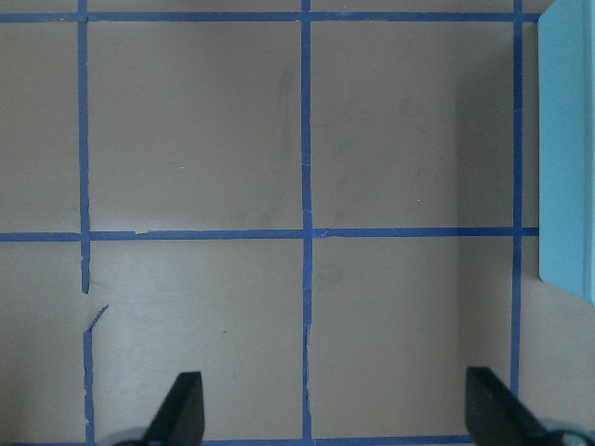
Give me the fingertip distance to the light-blue bin at x=567, y=220. Use inches. Roughly is fine. Tell me briefly.
=> 15 inches from the fingertips.
